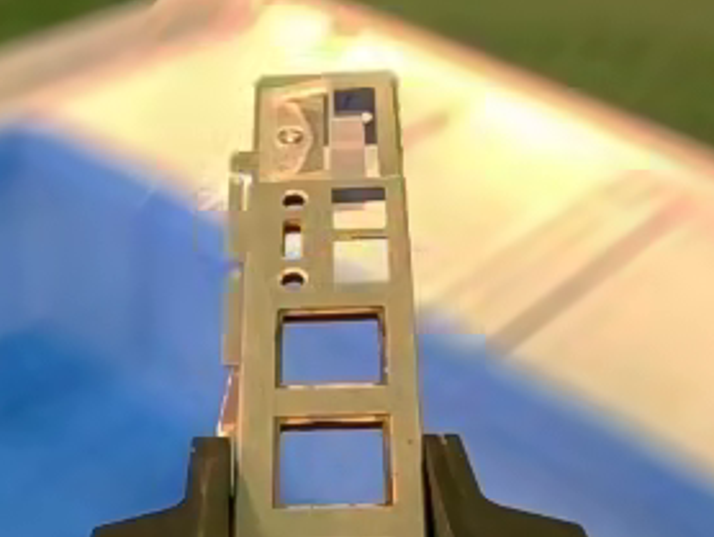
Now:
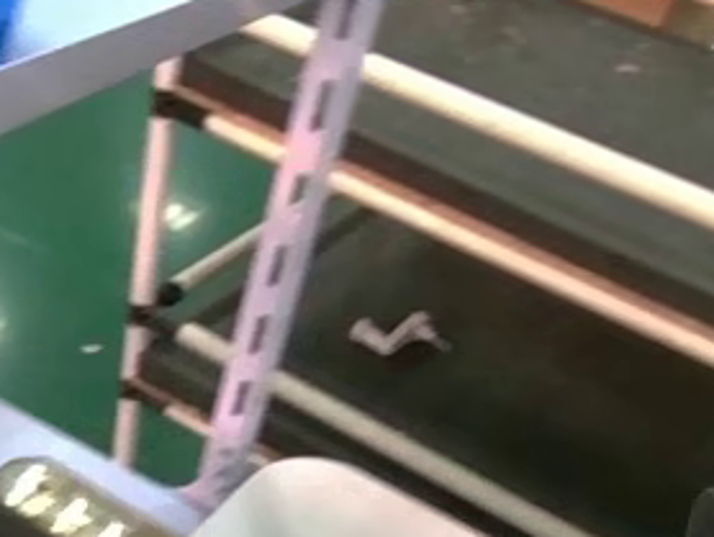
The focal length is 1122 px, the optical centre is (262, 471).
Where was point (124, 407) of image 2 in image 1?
out of view
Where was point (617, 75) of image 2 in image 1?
out of view
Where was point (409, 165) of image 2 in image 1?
out of view
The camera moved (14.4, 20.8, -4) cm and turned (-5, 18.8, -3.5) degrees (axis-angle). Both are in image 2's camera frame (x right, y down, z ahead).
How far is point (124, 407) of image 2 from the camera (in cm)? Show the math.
Match in image 1: out of view, so can't triangulate
Depth by eye ≈ 140.8 cm
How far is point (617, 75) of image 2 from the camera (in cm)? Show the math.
Match in image 1: out of view, so can't triangulate
Depth by eye ≈ 129.4 cm
